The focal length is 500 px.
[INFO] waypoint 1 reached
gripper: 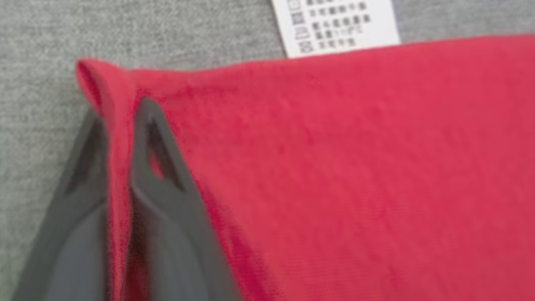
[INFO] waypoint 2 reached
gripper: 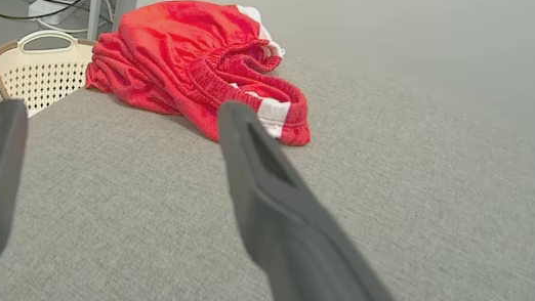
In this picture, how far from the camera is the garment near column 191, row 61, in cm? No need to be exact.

39

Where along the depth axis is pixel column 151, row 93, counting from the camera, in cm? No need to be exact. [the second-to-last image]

9

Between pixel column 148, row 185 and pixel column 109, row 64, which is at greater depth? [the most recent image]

pixel column 109, row 64

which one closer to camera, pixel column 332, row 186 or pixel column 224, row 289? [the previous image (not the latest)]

pixel column 224, row 289

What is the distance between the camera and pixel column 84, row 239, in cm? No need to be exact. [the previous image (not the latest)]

7

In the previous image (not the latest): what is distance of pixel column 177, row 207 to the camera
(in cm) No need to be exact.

8

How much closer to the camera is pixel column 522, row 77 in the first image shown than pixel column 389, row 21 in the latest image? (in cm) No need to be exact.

74

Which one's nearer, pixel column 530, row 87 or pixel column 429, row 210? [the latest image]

pixel column 429, row 210

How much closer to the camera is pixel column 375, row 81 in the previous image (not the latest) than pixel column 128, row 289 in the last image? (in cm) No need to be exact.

15

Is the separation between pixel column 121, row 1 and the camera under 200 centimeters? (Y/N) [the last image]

Y

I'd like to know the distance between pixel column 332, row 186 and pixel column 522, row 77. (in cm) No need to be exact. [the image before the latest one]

5

